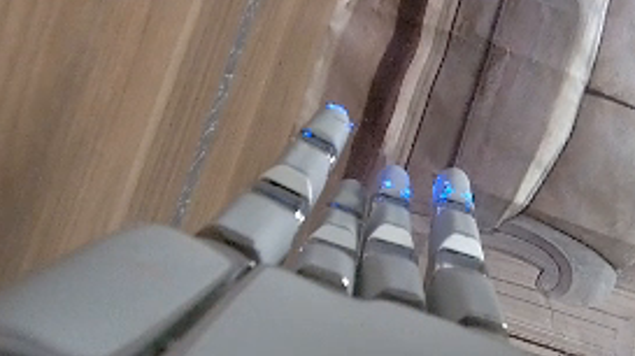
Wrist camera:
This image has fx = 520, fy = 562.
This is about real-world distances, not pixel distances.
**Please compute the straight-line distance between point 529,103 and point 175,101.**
Around 385 mm

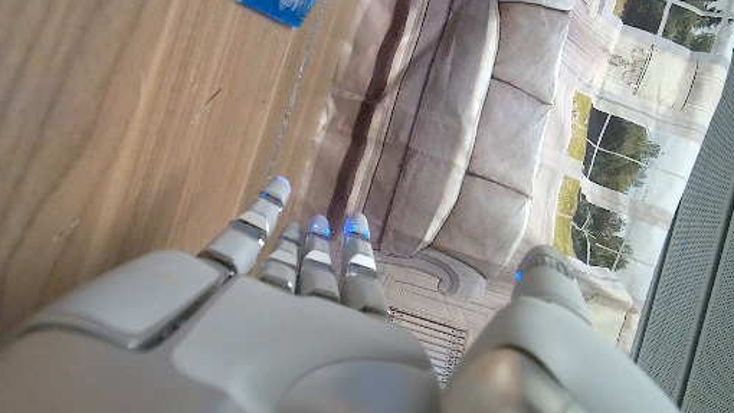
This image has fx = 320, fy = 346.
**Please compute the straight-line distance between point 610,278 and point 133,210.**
Around 858 mm

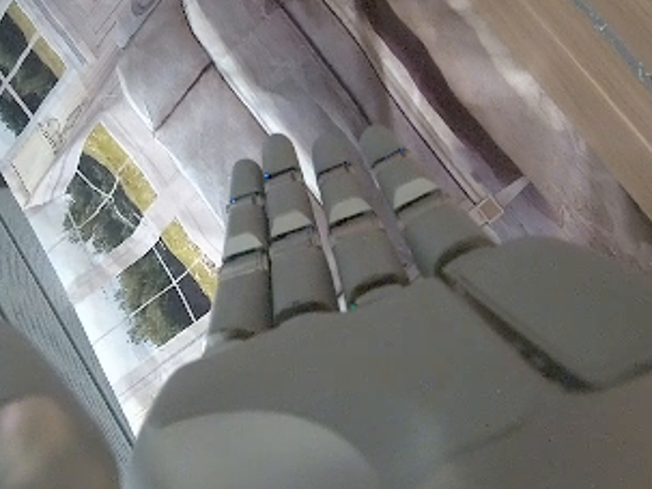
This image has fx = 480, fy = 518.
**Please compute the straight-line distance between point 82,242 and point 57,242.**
Around 59 mm

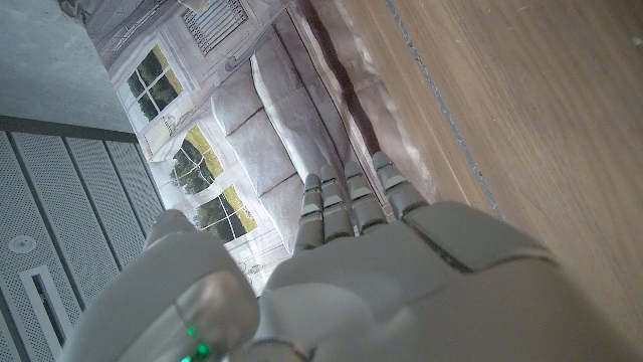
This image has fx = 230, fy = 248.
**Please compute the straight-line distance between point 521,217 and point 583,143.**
Around 141 mm

